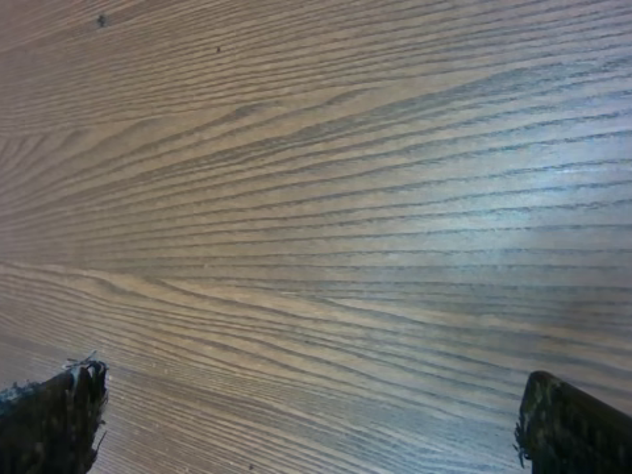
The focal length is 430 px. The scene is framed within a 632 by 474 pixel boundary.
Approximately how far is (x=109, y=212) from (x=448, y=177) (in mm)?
266

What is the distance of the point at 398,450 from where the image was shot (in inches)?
9.08

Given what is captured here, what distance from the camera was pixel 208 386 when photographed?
0.294m

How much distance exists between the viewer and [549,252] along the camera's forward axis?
196 mm

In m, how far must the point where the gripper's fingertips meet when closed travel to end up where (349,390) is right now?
0.160

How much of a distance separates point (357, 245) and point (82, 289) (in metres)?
0.254

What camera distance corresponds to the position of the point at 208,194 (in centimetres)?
29.4

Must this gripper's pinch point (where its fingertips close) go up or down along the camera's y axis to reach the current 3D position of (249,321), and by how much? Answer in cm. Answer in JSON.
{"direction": "down", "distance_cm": 2.1}

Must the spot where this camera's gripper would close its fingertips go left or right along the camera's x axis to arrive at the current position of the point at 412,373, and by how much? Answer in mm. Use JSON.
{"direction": "right", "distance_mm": 52}

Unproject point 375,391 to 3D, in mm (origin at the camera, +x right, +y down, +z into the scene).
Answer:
(33, 86, 236)

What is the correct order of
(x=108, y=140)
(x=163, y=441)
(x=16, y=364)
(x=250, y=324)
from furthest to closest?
(x=16, y=364), (x=108, y=140), (x=163, y=441), (x=250, y=324)

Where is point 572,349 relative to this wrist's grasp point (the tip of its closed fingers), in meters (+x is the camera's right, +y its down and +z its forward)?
(0.116, 0.017, 0.097)

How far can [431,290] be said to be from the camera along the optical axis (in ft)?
0.728

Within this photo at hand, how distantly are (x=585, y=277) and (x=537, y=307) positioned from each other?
0.079 ft

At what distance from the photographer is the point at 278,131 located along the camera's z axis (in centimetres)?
26.7

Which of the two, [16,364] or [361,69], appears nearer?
[361,69]

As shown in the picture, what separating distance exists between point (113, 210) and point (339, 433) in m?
0.241

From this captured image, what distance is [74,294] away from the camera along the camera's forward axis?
0.367 m

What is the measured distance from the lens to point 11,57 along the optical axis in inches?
16.43

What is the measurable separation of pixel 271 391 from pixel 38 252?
27.2 cm

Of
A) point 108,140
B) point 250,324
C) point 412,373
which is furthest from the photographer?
point 108,140

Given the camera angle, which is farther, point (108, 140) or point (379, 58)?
point (108, 140)

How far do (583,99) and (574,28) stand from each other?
0.033m

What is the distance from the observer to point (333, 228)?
24.9 cm

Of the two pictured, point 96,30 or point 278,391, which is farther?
point 96,30

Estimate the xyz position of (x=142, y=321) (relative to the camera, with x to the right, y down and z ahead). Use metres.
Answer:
(-0.132, 0.065, 0.325)

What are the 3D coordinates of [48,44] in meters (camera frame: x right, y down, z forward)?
(-0.246, -0.177, 0.388)
